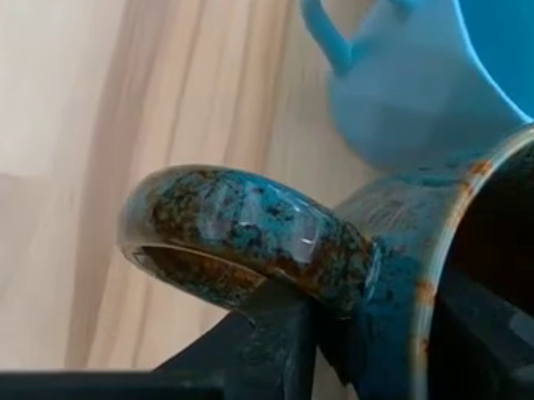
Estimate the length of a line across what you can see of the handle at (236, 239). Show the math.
Physical span ≈ 4.4 cm
Opposite edges: (133, 193), (364, 296)
Apparent span = sqrt((364 - 133)^2 + (296 - 193)^2) = 253 px
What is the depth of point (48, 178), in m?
0.310
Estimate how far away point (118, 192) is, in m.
0.327
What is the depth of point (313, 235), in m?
0.082
